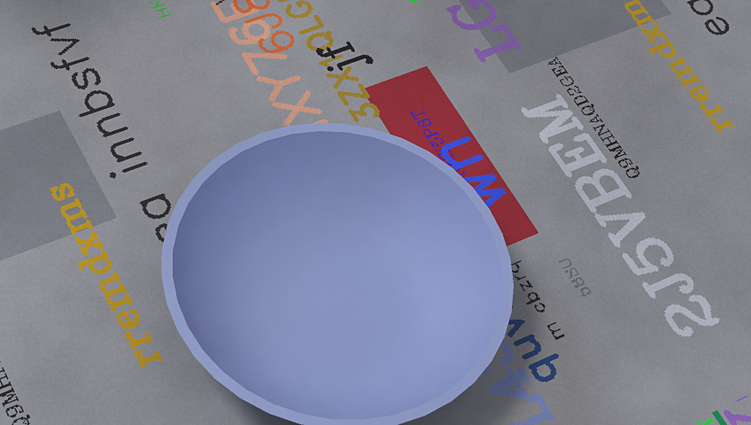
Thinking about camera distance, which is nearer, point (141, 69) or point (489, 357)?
point (489, 357)

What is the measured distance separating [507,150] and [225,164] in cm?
9.8

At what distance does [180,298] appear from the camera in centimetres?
43.4

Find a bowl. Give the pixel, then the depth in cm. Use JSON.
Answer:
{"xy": [336, 275], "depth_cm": 46.8}

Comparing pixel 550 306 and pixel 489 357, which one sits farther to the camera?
pixel 550 306

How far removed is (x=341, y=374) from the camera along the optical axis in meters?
0.45

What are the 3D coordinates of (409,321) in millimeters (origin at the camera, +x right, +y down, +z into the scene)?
(10, 32, 463)

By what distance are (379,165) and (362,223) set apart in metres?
0.02

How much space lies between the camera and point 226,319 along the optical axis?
0.45 m

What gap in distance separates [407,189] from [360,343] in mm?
49

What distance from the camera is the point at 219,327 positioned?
0.45 metres

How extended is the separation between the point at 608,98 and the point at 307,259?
4.81 inches

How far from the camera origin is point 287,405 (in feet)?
1.41

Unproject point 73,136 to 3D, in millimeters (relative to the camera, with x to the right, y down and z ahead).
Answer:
(-91, -23, 484)

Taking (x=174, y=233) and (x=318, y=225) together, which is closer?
(x=174, y=233)

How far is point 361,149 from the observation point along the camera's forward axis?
47.2 centimetres

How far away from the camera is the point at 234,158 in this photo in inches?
18.06

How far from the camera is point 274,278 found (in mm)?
464
